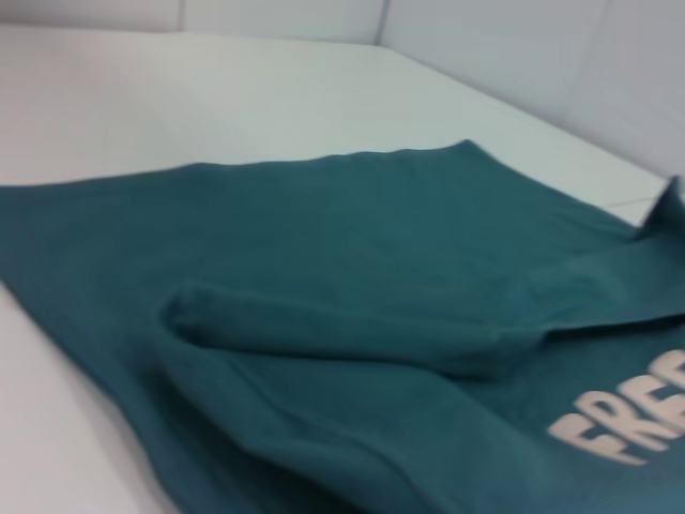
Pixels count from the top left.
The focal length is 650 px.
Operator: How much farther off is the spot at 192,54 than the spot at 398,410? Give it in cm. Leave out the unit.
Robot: 52.3
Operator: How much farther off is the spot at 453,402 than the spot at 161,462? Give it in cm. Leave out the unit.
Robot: 6.7
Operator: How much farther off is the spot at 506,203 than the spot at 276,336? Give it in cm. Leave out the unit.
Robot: 26.0
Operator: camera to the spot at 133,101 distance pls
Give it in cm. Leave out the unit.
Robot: 64.6
